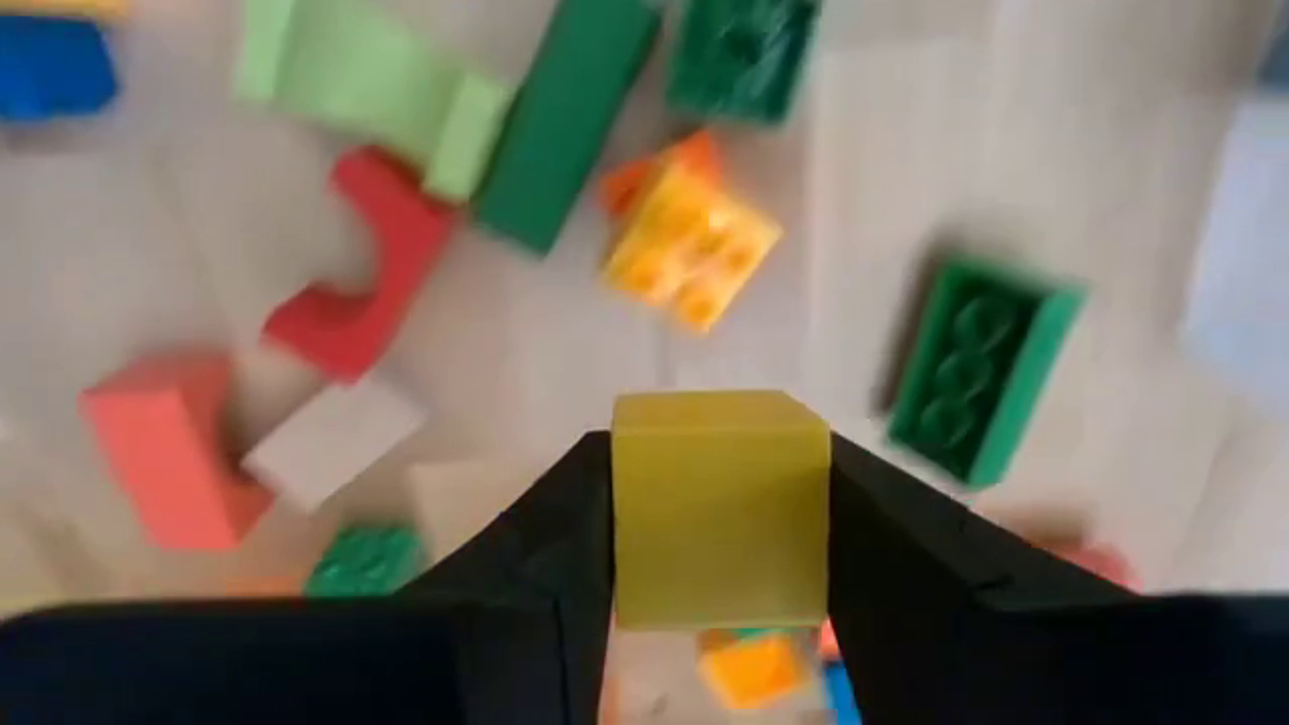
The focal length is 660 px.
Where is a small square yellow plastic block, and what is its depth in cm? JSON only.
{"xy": [695, 242], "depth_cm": 15.7}
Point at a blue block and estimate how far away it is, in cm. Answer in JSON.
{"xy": [55, 61], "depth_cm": 16.6}
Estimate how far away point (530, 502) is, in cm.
7.8
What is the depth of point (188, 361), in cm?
21.4
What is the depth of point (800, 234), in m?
0.197
